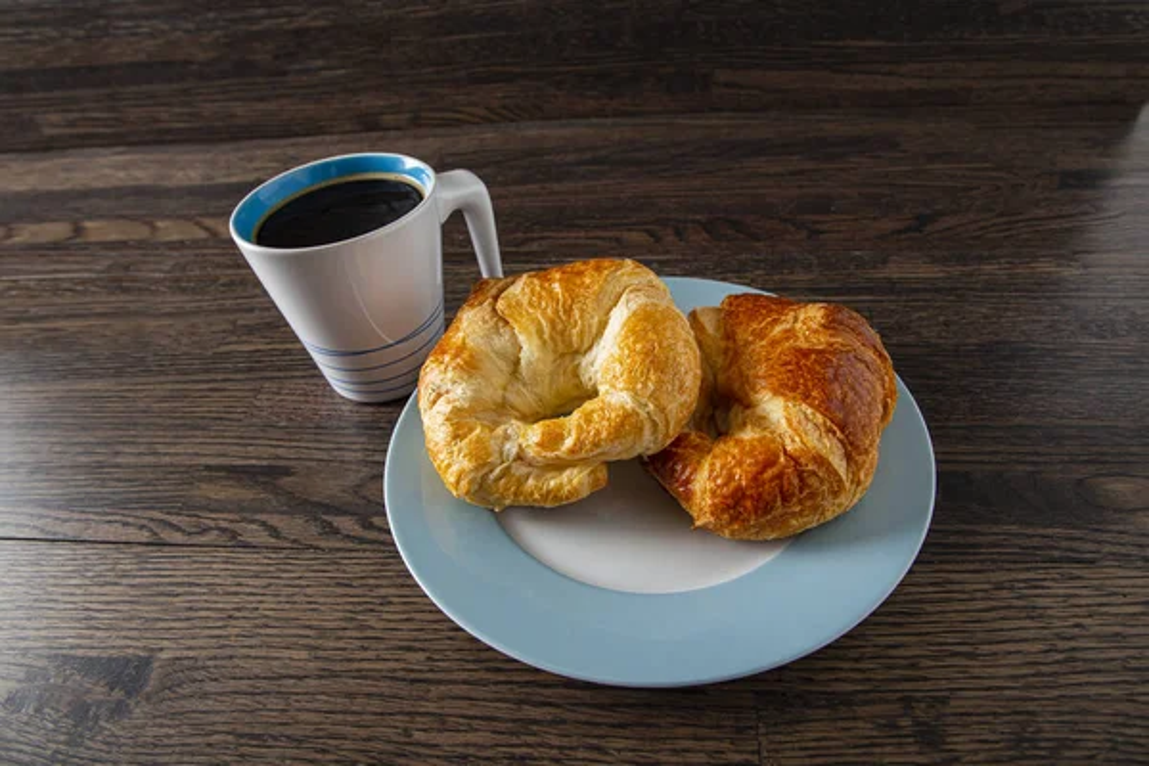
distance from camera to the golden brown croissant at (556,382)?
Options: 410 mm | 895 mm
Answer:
410 mm
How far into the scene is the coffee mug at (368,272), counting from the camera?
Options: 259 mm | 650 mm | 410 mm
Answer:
410 mm
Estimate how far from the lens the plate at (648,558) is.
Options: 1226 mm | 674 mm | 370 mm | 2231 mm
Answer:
370 mm
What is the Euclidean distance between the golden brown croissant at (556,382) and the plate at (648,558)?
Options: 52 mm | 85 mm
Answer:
85 mm
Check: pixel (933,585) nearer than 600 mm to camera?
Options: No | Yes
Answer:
Yes
